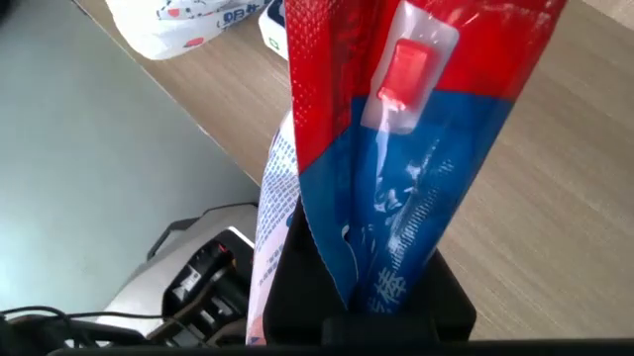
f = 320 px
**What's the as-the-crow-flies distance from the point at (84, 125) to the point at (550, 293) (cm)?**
165.3 cm

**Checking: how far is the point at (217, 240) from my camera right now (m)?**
1.058 m

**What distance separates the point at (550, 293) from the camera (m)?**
0.371 m

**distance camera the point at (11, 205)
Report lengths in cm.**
130.7 cm

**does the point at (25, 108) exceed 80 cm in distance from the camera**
Yep

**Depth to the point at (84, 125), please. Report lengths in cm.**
137.1 cm

